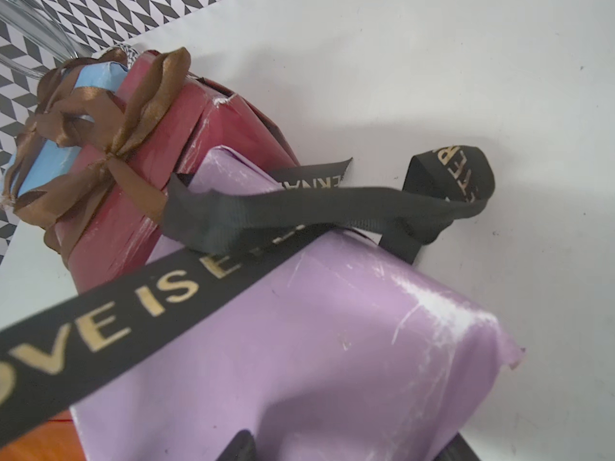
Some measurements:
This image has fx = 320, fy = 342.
how much distance between gripper fingers and the black ribbon at column 120, row 320
No need to be exact.
roughly 7 centimetres
What's the move from fingertips to the lilac box at column 290, row 360, per gripper axis? No need to be exact.
1 centimetre to the left, 2 centimetres up and 1 centimetre forward.
